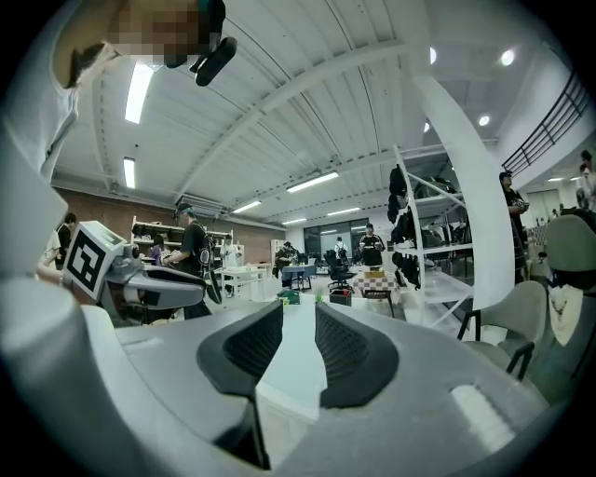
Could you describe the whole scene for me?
This is a wide fisheye view of a large indoor workspace with a white ribbed ceiling and bright strip lights. Several people are standing around among tables, chairs and shelves, some of which hold dark items. Two black gripper fingers stick out in the foreground, and a white block with a black-and-white square marker is on the left.
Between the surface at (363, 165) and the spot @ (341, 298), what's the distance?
2.70m
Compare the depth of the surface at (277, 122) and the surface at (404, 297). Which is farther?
The surface at (404, 297)
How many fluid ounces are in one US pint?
16 fluid ounces
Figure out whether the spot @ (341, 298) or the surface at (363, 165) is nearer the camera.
The spot @ (341, 298)
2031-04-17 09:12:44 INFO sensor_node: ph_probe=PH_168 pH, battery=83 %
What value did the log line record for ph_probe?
The log recorded ph_probe as PH_168 pH.
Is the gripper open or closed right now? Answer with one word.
Open
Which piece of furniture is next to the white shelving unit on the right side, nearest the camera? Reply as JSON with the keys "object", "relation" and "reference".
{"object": "chair", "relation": "next to", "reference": "white shelving unit"}
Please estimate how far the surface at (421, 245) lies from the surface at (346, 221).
4.14m
